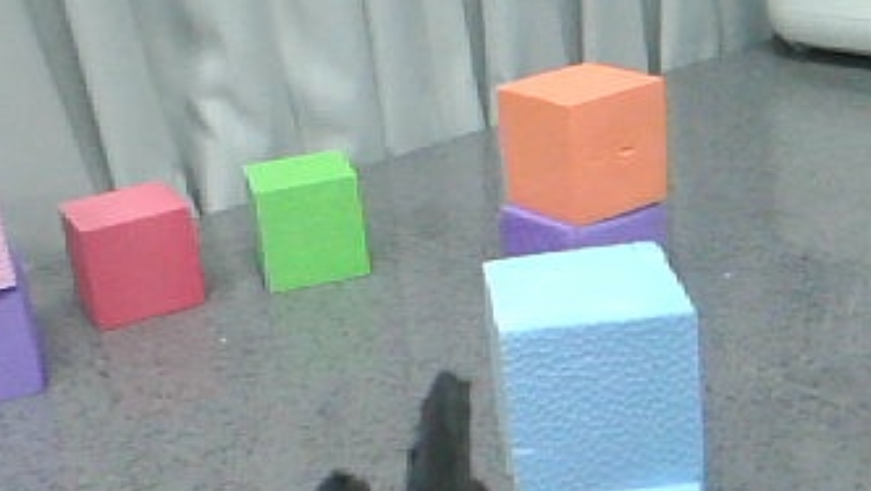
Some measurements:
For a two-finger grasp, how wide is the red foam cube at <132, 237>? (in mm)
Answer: roughly 68 mm
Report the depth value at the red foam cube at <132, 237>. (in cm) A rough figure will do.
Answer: roughly 71 cm
